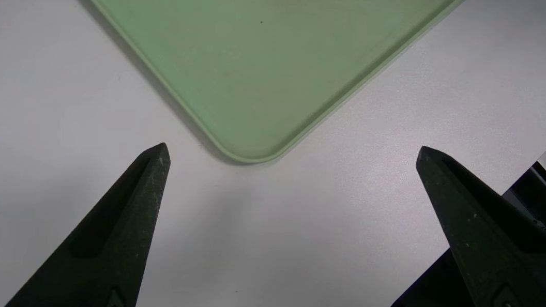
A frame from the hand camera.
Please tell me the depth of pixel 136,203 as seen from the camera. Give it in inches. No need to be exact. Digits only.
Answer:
4
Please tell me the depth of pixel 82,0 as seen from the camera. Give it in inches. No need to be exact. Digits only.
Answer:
10
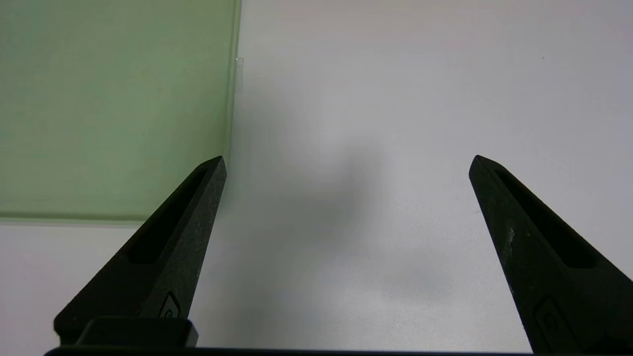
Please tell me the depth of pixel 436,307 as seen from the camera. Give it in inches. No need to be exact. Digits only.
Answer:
9
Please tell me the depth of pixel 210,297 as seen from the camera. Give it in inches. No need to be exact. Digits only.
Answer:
9
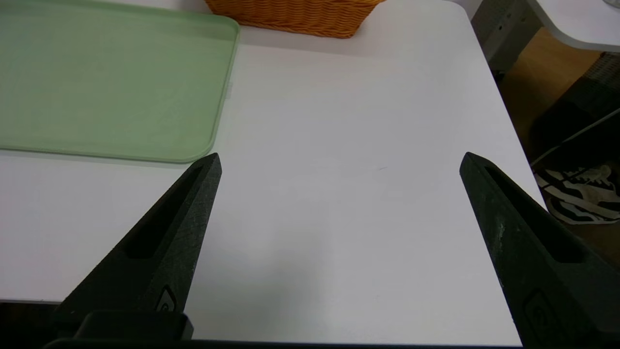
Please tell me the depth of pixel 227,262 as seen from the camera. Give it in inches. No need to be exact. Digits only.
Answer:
12
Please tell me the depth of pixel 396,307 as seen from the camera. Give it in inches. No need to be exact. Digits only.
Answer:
11
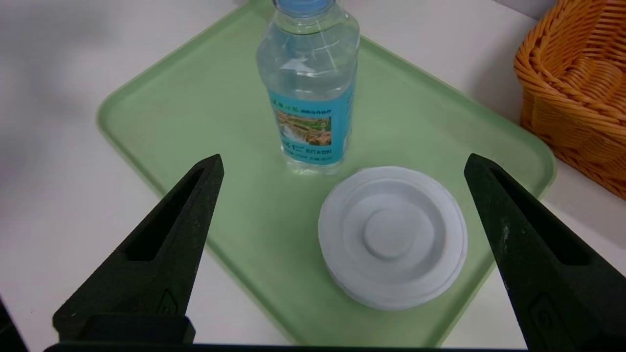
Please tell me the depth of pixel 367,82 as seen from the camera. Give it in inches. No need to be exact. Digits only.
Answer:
13
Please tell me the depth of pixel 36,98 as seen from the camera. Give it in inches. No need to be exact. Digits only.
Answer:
14
